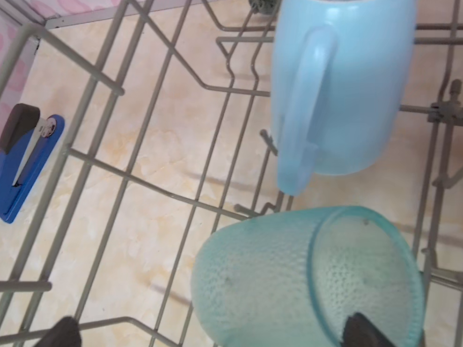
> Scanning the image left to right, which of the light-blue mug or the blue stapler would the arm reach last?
The light-blue mug
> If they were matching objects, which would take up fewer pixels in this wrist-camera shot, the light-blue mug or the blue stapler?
The blue stapler
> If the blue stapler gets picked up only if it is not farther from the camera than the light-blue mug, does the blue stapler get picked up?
No
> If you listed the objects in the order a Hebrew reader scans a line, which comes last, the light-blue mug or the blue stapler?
The blue stapler
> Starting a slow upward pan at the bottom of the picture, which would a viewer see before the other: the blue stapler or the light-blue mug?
The blue stapler
